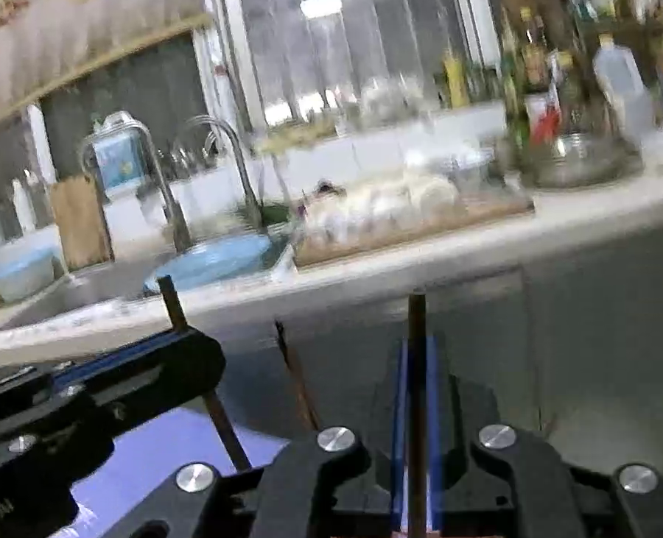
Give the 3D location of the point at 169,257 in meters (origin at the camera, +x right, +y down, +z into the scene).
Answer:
(-0.392, -0.022, 1.040)

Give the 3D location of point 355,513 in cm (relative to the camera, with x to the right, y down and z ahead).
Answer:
(0.2, 4.2, 7.0)

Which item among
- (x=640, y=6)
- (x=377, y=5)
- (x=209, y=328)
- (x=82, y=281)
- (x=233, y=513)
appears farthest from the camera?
(x=377, y=5)

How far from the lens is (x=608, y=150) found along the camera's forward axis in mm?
730

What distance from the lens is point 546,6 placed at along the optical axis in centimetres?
92.9

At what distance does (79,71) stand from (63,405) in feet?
4.721

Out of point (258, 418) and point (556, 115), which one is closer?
point (258, 418)

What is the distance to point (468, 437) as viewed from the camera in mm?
81

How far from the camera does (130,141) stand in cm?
115.5

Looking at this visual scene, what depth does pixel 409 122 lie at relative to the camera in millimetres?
1078

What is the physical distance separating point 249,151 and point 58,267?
738mm

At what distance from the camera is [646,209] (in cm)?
57.1

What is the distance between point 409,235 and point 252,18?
947 millimetres

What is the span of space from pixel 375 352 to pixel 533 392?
0.917 ft

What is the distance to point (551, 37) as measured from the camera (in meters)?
0.956

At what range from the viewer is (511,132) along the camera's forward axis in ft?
3.307

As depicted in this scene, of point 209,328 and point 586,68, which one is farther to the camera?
point 586,68

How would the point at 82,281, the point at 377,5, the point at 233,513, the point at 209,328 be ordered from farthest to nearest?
the point at 377,5
the point at 82,281
the point at 209,328
the point at 233,513

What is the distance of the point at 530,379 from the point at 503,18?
946 millimetres

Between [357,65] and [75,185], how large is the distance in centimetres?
92.4

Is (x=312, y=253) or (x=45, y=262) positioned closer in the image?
(x=312, y=253)

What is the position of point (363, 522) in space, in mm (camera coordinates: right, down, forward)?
(4, 44, 70)

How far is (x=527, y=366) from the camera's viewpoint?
2.208 ft
